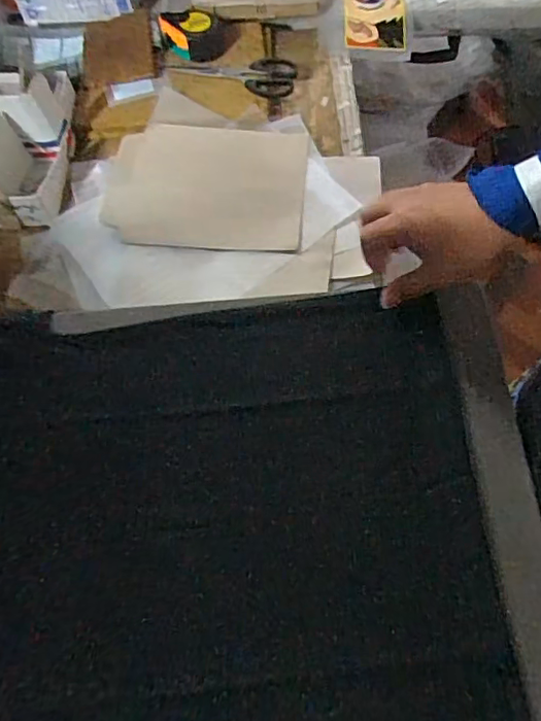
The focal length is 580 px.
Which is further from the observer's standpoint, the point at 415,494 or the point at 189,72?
the point at 189,72

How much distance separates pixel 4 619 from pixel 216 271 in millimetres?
365

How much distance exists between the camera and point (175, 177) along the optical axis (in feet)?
2.272

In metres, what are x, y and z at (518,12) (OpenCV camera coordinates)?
(0.385, -0.541, 0.800)

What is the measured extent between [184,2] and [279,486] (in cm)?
69.5

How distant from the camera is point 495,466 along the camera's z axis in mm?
439

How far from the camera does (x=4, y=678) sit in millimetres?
444

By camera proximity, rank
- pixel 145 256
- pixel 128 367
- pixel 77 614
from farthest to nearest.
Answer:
pixel 145 256, pixel 128 367, pixel 77 614

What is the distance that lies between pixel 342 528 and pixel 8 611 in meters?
0.243

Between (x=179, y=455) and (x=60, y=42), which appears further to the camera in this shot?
(x=60, y=42)

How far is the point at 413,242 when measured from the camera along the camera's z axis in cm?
44.6

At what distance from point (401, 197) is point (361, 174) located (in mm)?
259

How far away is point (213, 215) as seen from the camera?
0.680m

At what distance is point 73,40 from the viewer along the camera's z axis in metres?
0.823

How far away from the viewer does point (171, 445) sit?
47.6 centimetres

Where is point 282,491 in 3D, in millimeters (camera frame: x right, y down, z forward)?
(12, 97, 466)

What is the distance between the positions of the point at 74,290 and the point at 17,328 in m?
0.163

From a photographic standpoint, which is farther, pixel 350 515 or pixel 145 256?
pixel 145 256

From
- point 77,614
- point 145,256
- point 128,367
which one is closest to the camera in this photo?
point 77,614

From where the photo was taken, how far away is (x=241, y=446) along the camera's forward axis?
18.67 inches

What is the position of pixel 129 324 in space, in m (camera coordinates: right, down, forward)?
(-0.117, -0.034, 0.508)

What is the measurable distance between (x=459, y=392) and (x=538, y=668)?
18.8 centimetres

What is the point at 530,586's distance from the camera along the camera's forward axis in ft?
1.351
